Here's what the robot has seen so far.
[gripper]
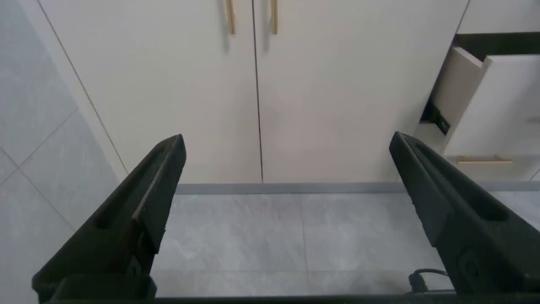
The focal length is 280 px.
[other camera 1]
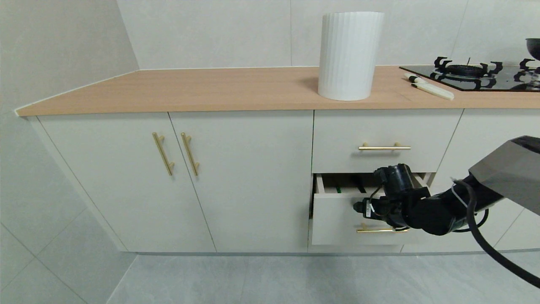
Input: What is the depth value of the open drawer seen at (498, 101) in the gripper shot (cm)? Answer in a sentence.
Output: The open drawer seen at (498, 101) in the gripper shot has a depth from the camera of 56.7 cm.
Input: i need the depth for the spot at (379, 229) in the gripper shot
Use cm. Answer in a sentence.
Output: The scene depth at the spot at (379, 229) in the gripper shot is 88.6 cm.
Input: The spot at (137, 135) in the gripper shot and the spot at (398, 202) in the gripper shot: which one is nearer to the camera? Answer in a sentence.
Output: The spot at (137, 135) in the gripper shot and the spot at (398, 202) in the gripper shot differ in depth, and the closer of them is the spot at (137, 135) in the gripper shot.
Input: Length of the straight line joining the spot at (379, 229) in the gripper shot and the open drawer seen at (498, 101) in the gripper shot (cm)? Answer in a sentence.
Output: As the crow flies, the spot at (379, 229) in the gripper shot to the open drawer seen at (498, 101) in the gripper shot is 49.1 cm.
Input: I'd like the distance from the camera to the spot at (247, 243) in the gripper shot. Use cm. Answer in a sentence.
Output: The spot at (247, 243) in the gripper shot sits 86.6 cm from the camera.
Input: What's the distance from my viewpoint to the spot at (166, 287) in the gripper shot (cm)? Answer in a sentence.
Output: Relative to the camera, the spot at (166, 287) in the gripper shot sits at a depth of 76.6 cm.
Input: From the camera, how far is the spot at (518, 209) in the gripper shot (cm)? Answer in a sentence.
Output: Relative to the camera, the spot at (518, 209) in the gripper shot sits at a depth of 91.7 cm.
